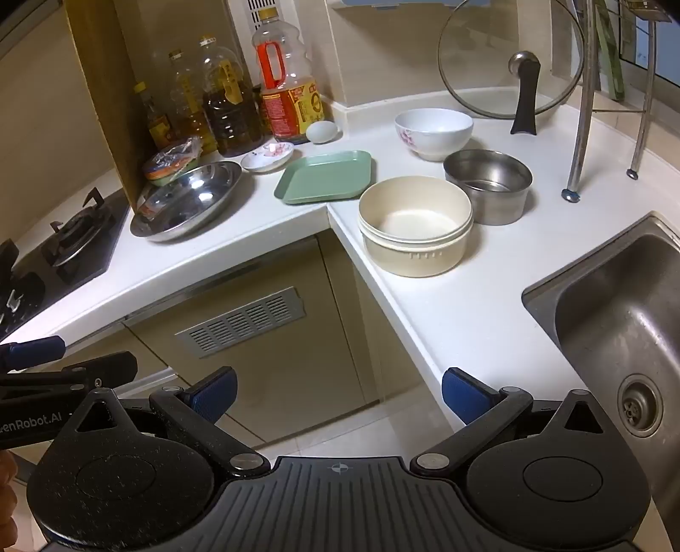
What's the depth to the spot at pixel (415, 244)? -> 27.1 centimeters
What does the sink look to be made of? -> Stainless steel
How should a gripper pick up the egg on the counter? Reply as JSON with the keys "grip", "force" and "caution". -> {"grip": "close softly around its sides", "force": "very light", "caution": "the shell can crack and it may roll"}
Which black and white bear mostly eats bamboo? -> The giant panda
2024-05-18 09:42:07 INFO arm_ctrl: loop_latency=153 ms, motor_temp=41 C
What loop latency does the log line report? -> 153 ms
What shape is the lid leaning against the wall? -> Round
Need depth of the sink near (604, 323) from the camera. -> 30.0 centimeters
